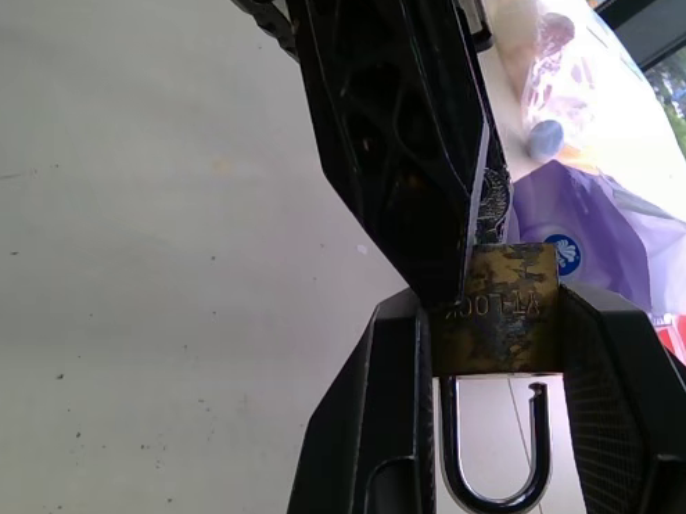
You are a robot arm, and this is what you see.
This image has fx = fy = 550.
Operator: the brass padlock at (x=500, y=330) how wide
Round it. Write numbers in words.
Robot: Two centimetres
